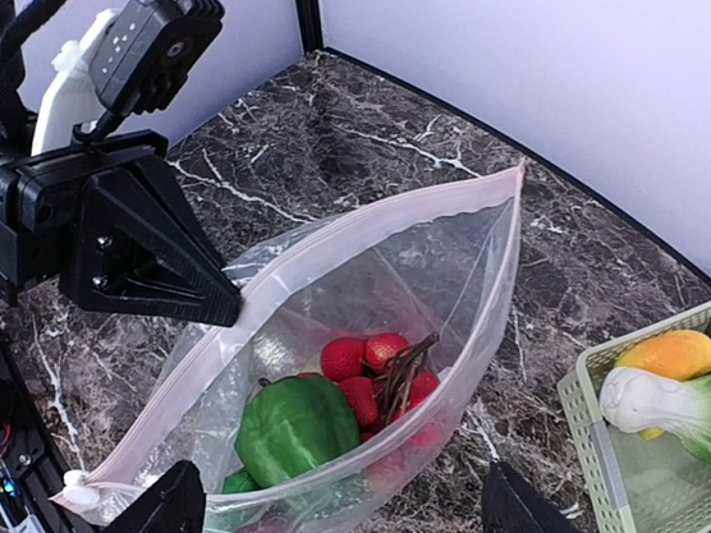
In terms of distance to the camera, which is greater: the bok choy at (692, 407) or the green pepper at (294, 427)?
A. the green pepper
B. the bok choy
B
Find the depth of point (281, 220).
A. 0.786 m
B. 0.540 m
B
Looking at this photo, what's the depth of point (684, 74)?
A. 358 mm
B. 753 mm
A
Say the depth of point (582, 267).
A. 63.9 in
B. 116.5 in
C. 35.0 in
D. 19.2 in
D
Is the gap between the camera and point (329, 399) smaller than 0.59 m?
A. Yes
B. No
A
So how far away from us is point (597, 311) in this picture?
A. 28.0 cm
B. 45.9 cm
B
